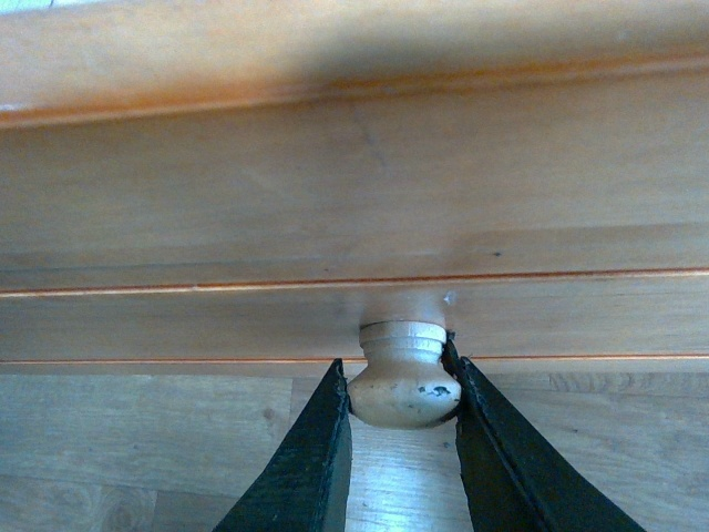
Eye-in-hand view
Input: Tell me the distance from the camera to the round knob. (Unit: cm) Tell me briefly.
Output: The depth is 8.4 cm.
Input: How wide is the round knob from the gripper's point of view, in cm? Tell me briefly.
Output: I'd estimate 1.8 cm.
